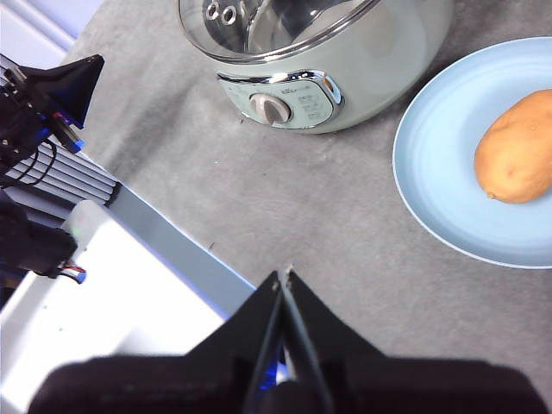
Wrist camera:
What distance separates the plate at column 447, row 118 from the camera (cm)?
36.2 cm
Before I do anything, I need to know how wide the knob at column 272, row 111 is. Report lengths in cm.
3.8 cm
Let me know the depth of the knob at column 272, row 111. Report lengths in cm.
35.3 cm
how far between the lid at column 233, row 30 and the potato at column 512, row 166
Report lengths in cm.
29.3 cm
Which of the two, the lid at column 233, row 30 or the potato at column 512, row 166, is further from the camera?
the lid
